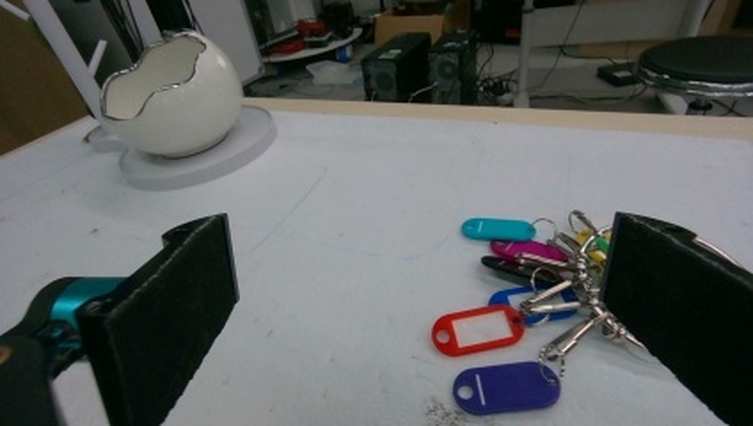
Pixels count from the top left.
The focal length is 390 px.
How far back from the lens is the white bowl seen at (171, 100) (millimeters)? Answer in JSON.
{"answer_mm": 334}

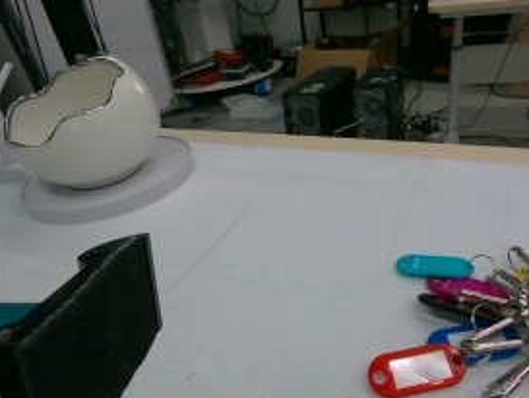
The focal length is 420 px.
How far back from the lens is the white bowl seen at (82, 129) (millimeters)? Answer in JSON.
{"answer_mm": 339}

